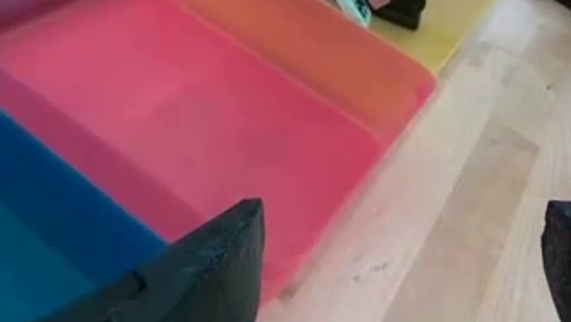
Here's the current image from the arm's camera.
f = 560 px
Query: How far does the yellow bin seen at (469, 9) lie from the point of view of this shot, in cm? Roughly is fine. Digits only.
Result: 50
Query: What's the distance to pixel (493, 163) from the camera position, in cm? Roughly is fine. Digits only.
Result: 41
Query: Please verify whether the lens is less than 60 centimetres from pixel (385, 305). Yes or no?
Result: yes
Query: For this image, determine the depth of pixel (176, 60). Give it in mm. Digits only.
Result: 401
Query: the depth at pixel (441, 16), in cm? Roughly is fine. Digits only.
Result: 51
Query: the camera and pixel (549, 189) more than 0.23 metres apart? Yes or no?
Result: yes
